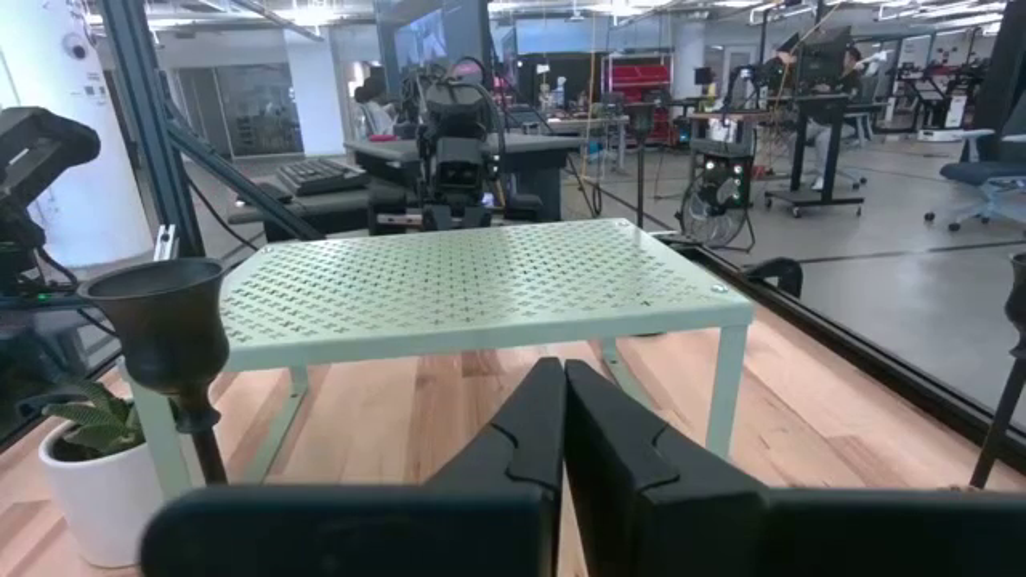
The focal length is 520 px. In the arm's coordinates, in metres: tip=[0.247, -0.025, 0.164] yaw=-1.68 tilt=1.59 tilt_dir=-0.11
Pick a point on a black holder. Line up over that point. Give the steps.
Black holder: at (154, 297)
Going straight down, the gripper lands: below the image
Gap right in the image ~ -0.099 m
Gap up in the image ~ 0.021 m
Image right, in the arm's axes = (cos(yaw), sin(yaw)) = (cos(-1.68), sin(-1.68)) = (-0.109, -0.994)
Image up, in the arm's axes = (-sin(yaw), cos(yaw)) = (0.994, -0.109)
Move = gap right * image right + gap up * image up = -0.099 * (-0.109, -0.994) + 0.021 * (0.994, -0.109) = (0.032, 0.096) m
Goal = tip + move = (0.247, -0.025) + (0.032, 0.096) = (0.279, 0.071) m
Distance to move = sqrt(0.032**2 + 0.096**2) = 0.101 m
Lined up already (within 0.02 m)? 0.101 >= 0.02, so no
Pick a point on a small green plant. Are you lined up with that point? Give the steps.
Small green plant: at (105, 433)
Going straight down, the gripper lands: below the image
Gap right in the image ~ -0.248 m
Gap up in the image ~ 0.149 m
Image right, in the arm's axes = (cos(yaw), sin(yaw)) = (cos(-1.68), sin(-1.68)) = (-0.109, -0.994)
Image up, in the arm's axes = (-sin(yaw), cos(yaw)) = (0.994, -0.109)
Move = gap right * image right + gap up * image up = -0.248 * (-0.109, -0.994) + 0.149 * (0.994, -0.109) = (0.175, 0.230) m
Goal = tip + move = (0.247, -0.025) + (0.175, 0.230) = (0.422, 0.205) m
Distance to move = sqrt(0.175**2 + 0.230**2) = 0.289 m
Lined up (within 0.02 m)? 0.289 >= 0.02, so no
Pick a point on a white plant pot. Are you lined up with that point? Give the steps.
White plant pot: at (108, 497)
Going straight down, the gripper lands: below the image
Gap right in the image ~ -0.241 m
Gap up in the image ~ 0.131 m
Image right, in the arm's axes = (cos(yaw), sin(yaw)) = (cos(-1.68), sin(-1.68)) = (-0.109, -0.994)
Image up, in the arm's axes = (-sin(yaw), cos(yaw)) = (0.994, -0.109)
Move = gap right * image right + gap up * image up = -0.241 * (-0.109, -0.994) + 0.131 * (0.994, -0.109) = (0.156, 0.225) m
Goal = tip + move = (0.247, -0.025) + (0.156, 0.225) = (0.403, 0.200) m
Distance to move = sqrt(0.156**2 + 0.225**2) = 0.274 m
Lined up (within 0.02 m)? 0.274 >= 0.02, so no
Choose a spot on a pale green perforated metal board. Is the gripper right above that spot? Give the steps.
Pale green perforated metal board: at (329, 302)
Going straight down, the gripper lands: below the image
Gap right in the image ~ -0.122 m
Gap up in the image ~ 0.186 m
Image right, in the arm's axes = (cos(yaw), sin(yaw)) = (cos(-1.68), sin(-1.68)) = (-0.109, -0.994)
Image up, in the arm's axes = (-sin(yaw), cos(yaw)) = (0.994, -0.109)
Move = gap right * image right + gap up * image up = -0.122 * (-0.109, -0.994) + 0.186 * (0.994, -0.109) = (0.198, 0.101) m
Goal = tip + move = (0.247, -0.025) + (0.198, 0.101) = (0.445, 0.076) m
Distance to move = sqrt(0.198**2 + 0.101**2) = 0.222 m
Lined up (within 0.02 m)? 0.222 >= 0.02, so no
